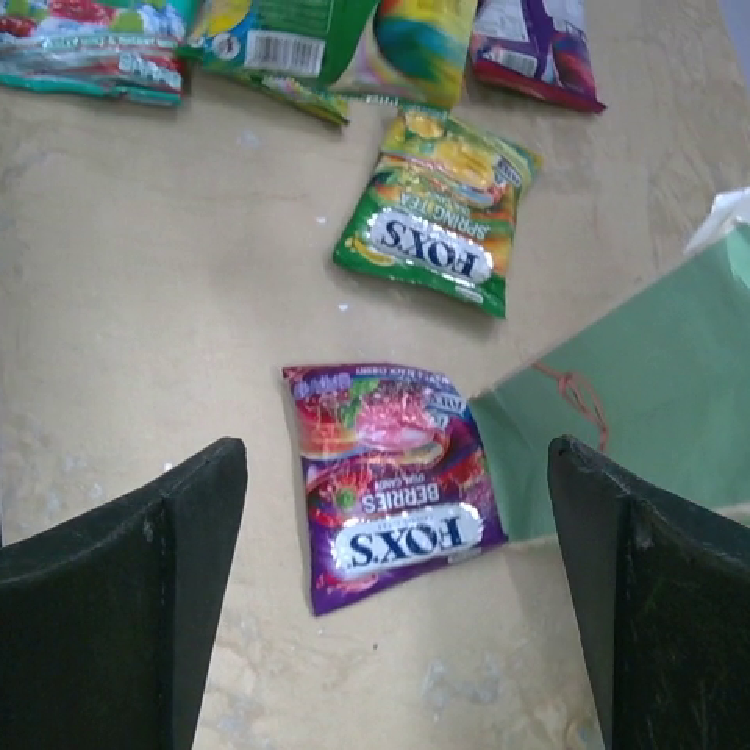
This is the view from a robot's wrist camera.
the purple packet offset from gripper (L/R): Left: 7 millimeters
fingers to the purple packet forward along the tool axis: 119 millimeters
